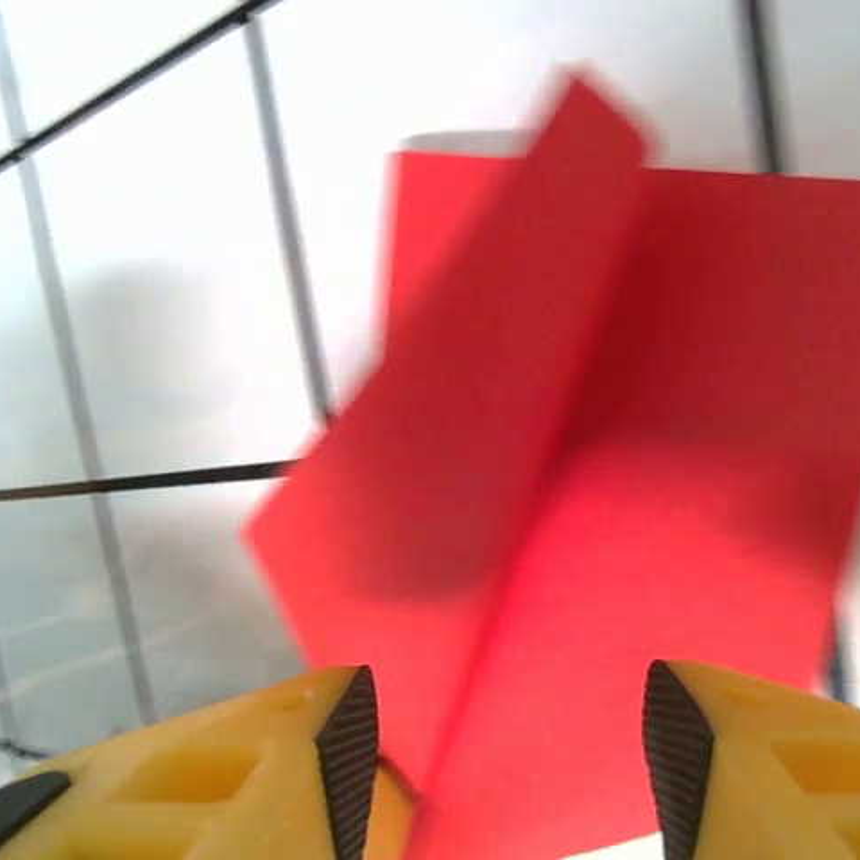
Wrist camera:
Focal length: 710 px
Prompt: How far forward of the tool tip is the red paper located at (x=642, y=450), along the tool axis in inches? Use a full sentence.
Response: Counting only the direction the gripper points, the red paper located at (x=642, y=450) is ahead of the jaw tips by 1.5 inches.

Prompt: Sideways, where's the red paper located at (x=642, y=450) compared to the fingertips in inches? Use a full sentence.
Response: The left-right offset of the red paper located at (x=642, y=450) with respect to the end effector is 0.9 inches right.

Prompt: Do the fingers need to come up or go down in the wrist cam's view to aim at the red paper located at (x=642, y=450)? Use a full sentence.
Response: For the fingers to point right at the red paper located at (x=642, y=450), the wrist-cam view says move up.

